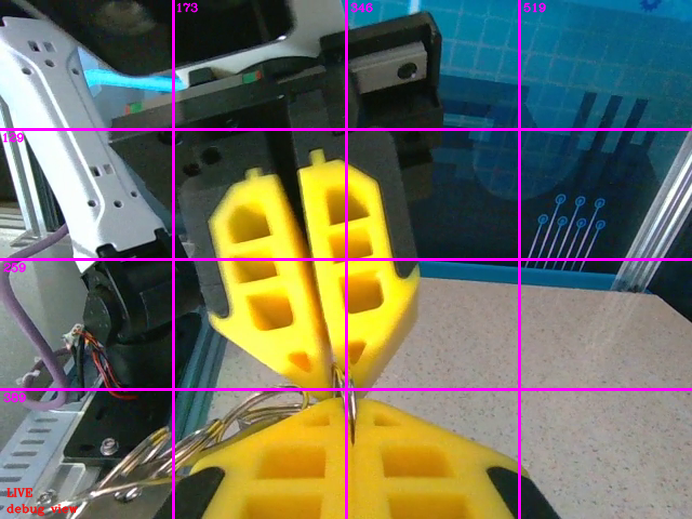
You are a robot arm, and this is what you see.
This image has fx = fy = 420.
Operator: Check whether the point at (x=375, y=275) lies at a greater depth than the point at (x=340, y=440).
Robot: Yes.
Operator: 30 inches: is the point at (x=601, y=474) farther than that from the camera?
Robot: No.
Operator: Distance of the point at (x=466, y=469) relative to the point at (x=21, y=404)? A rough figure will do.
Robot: 18 inches.
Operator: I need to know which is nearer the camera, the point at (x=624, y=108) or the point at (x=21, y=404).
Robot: The point at (x=21, y=404).
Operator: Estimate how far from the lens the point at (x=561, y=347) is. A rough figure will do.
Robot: 22 inches.
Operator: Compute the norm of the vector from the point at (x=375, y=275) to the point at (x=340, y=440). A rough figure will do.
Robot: 2 inches.
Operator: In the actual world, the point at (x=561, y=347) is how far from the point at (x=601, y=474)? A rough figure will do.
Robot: 8 inches.
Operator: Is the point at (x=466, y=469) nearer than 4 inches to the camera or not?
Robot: Yes.
